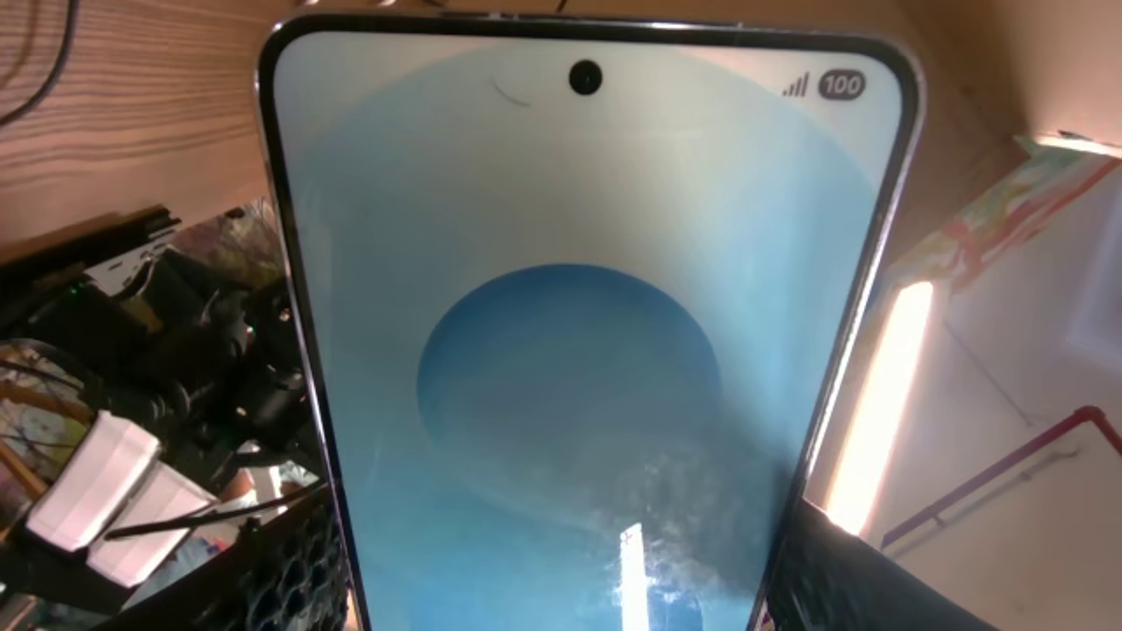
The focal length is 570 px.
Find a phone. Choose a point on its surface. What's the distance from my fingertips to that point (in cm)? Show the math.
Where the fingertips would meet: at (556, 518), depth ≈ 9.5 cm
Phone: at (586, 195), depth ≈ 6.6 cm
Forward = object depth − fingertip depth = 6.6 − 9.5 = -2.9 cm
Right of the fingertips ≈ 0.4 cm
Down from the fingertips ≈ -4.8 cm
Total distance = √(forward² + right² + down²) = √((-2.9)² + 0.4² + (-4.8)²) = 5.6 cm
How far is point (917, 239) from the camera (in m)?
0.896
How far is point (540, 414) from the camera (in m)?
0.078
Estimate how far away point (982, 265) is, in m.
2.479
